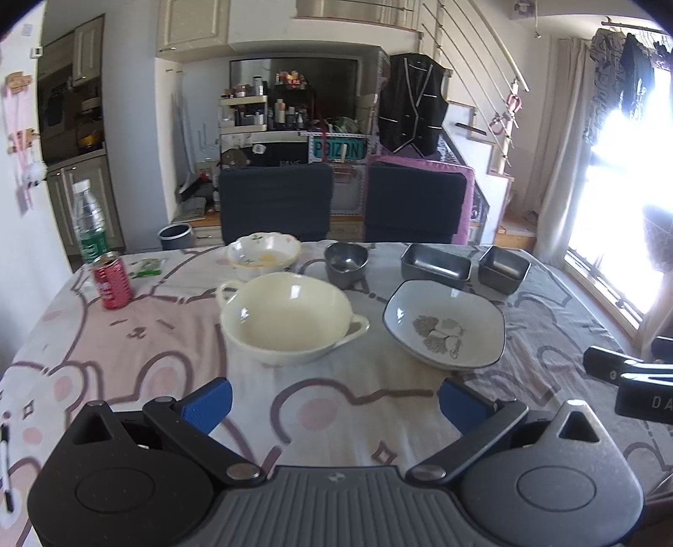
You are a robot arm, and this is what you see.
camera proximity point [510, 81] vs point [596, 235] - point [510, 81]
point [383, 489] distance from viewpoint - 55 mm
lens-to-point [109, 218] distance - 1904 mm
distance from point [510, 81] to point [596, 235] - 1584 mm
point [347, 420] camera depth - 352 mm
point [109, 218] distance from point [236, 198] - 1742 mm
